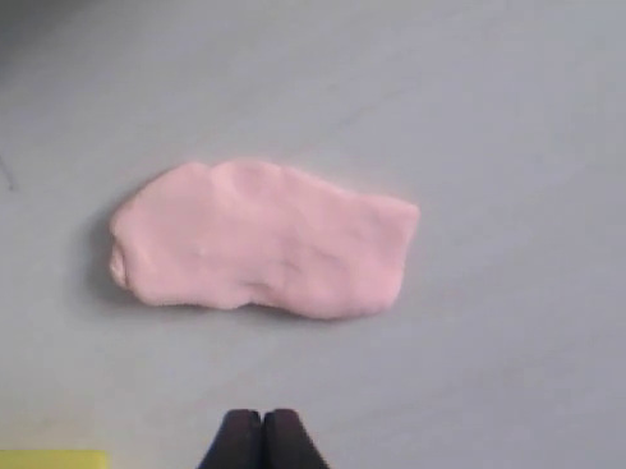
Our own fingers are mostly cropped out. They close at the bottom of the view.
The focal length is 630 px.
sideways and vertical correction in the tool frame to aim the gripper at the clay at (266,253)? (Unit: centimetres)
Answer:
right 0.2, up 2.1
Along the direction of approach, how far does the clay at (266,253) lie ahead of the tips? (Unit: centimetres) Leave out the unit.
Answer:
6.3
